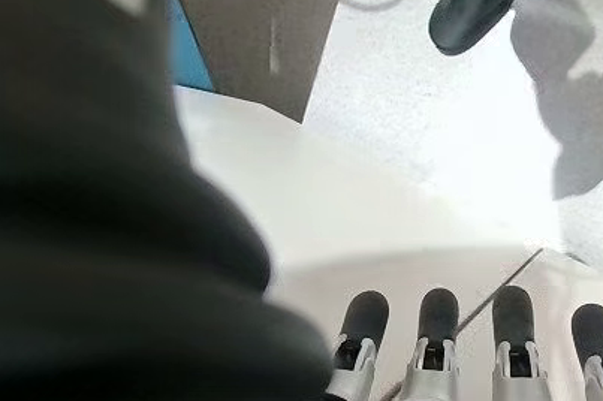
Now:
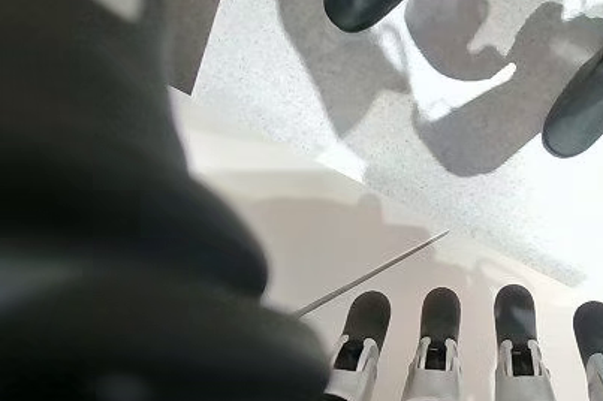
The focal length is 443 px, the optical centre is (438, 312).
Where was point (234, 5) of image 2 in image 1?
[340, 36]
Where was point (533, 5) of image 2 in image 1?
out of view
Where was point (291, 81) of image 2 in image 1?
[390, 105]
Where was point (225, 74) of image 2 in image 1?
[331, 101]
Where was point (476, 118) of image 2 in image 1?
[571, 131]
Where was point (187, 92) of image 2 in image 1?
[298, 120]
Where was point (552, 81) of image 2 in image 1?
out of view
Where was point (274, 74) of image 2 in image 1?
[375, 99]
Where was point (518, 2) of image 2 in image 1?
out of view
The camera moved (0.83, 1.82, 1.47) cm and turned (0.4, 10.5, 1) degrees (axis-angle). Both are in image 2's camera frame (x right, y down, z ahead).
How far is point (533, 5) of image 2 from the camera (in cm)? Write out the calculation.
Match in image 1: out of view, so can't triangulate
Depth ≈ 45.1 cm
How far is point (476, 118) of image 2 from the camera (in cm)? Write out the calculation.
Match in image 1: (571, 131)
Lens distortion: small
Without the rotation = (571, 131) rotated by (-0.4, -10.5, -1) degrees = (483, 140)
Parallax in y = 140 - 118 = 22 px
Pixels from centre = 140 - 312 = -172 px
Depth = (focal length * move down - pixels from centre * move ahead) / parallax = (443 * 1.82 - (-172) * 1.47) / 22 = (806.26 - (-252.84)) / 22 = 1059.1 / 22 = 48.1 cm
